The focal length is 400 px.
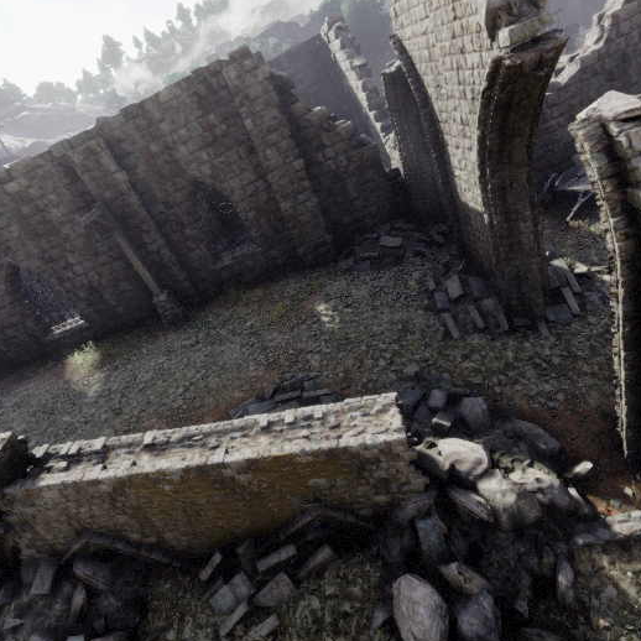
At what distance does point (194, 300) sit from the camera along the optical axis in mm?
15172

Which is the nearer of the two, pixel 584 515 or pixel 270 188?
pixel 584 515

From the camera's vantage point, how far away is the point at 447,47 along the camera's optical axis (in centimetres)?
692

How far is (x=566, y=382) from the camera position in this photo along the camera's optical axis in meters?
7.89

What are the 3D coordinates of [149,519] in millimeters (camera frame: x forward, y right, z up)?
(6779, -2855, -3267)

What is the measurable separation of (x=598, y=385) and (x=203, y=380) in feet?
29.8

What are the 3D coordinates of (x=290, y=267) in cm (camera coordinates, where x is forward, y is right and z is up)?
(1519, -119, 208)

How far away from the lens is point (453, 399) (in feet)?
26.6

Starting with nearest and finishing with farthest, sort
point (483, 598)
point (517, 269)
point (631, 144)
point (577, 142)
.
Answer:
point (631, 144) < point (577, 142) < point (483, 598) < point (517, 269)

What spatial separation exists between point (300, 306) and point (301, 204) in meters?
3.72

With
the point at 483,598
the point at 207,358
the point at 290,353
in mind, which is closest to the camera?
the point at 483,598

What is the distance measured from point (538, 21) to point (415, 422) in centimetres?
656

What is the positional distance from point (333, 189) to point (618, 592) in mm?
12100

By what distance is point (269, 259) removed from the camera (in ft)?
48.9

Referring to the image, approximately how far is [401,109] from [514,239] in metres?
6.23

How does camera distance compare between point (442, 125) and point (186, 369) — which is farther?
point (186, 369)

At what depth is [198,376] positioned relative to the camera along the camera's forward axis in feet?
36.8

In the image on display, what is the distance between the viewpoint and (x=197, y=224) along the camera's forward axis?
1411cm

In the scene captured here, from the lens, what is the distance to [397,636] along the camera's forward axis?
6.16 m

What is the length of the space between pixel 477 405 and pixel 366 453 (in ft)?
8.70

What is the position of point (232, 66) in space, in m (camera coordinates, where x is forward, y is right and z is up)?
(11.14, -2.63, 7.57)

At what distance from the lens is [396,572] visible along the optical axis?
21.4 feet
